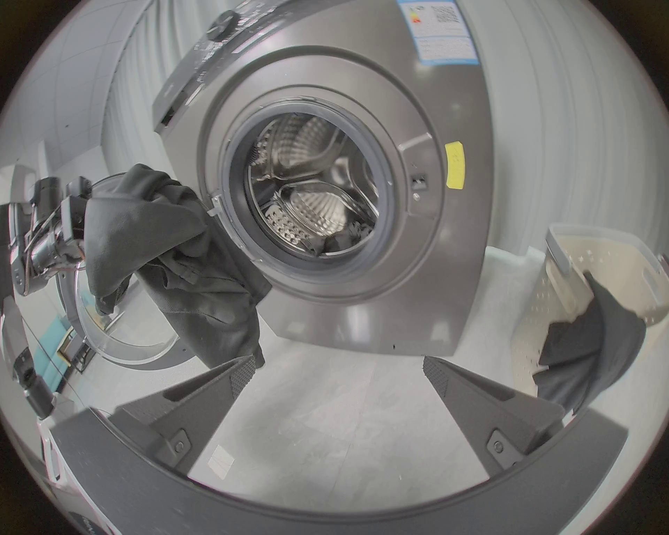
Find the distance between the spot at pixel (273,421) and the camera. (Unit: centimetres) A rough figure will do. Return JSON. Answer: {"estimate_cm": 38}
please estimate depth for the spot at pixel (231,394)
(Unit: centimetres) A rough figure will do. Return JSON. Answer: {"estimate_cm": 7}
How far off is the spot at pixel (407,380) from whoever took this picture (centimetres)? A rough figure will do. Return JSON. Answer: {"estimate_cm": 40}
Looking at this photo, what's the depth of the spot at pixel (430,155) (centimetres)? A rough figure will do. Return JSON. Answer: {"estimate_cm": 18}
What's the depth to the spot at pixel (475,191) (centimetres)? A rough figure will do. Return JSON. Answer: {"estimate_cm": 18}
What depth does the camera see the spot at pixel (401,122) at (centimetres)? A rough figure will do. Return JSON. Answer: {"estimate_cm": 17}
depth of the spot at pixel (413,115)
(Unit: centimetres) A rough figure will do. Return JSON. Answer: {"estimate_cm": 16}
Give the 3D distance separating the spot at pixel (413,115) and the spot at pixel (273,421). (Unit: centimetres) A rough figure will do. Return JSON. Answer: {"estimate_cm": 67}
